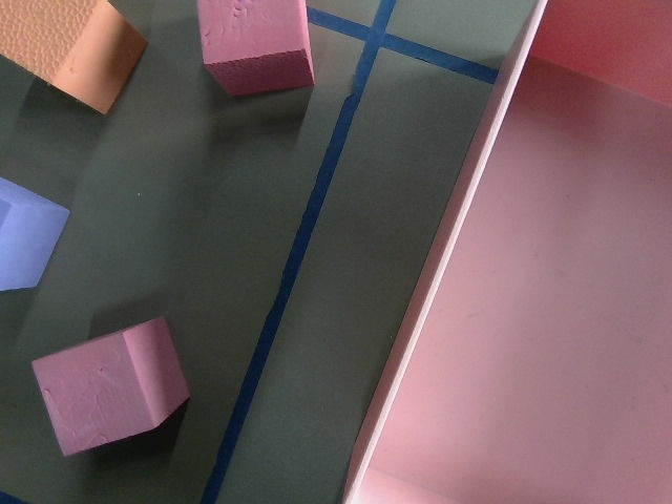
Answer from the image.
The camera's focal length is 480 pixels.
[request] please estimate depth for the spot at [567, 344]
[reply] 12.7 in
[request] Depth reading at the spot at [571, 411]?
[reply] 12.7 in
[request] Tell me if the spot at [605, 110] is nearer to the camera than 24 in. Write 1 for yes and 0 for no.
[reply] 1
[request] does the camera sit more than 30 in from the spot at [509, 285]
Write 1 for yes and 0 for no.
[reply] 0
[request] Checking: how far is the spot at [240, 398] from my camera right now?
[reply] 13.2 in
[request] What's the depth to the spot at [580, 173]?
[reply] 12.7 in
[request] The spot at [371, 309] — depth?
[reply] 13.0 in
